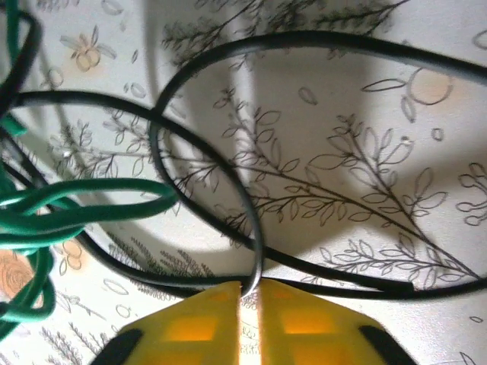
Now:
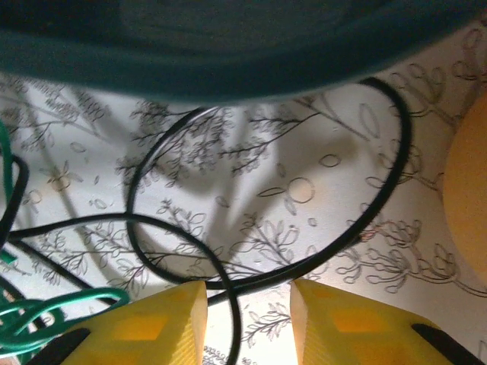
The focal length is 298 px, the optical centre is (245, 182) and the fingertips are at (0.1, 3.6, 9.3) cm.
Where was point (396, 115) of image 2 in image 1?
out of view
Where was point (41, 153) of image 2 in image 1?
[63, 14]
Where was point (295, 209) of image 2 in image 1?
[415, 113]
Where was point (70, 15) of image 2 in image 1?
out of view
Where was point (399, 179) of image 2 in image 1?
out of view
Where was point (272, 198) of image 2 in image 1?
[383, 95]
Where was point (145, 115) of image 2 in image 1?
out of view
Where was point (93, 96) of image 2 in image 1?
out of view
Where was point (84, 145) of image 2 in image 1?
[120, 3]
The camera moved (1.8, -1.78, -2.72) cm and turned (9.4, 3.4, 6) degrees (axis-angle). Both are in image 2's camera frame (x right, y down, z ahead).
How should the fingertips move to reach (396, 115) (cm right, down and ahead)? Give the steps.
Match in image 1: out of view, so can't triangulate
Depth: about 9.1 cm
Right of the camera = (x - centre x) * depth / focal length = (396 - 245) * 9.1 / 298 = 4.6 cm
Down from the camera = (y - centre y) * depth / focal length = (115 - 182) * 9.1 / 298 = -2.0 cm
Offset = (right, down, depth) - fingertips = (4.6, -2.0, 9.1) - (0.1, 3.6, 9.3) = (4.5, -5.6, -0.2) cm
Would the fingertips close on that exact spot? no
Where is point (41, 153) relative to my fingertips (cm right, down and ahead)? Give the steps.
Match in image 1: (63, 14)
Lens distortion: small
Without the rotation = (63, 14) rotated by (-9.4, -3.4, -6) degrees = (38, 88)
Disparity in y = 88 - 153 = -65 px
Pixels from centre = 88 - 182 = -94 px
Depth = (focal length * move down - pixels from centre * move ahead) / disparity = (298 * (-1.78) - (-94) * (-2.72)) / (-65) = (-530.44 - 255.68) / (-65) = -786.12 / (-65) = 12.1 cm
Right of the camera = (x - centre x) * depth / focal length = (41 - 245) * 12.1 / 298 = -8.3 cm
Down from the camera = (y - centre y) * depth / focal length = (153 - 182) * 12.1 / 298 = -1.2 cm
Offset = (right, down, depth) - fingertips = (-8.3, -1.2, 12.1) - (0.1, 3.6, 9.3) = (-8.4, -4.8, 2.8) cm
Would the fingertips close on that exact spot? no
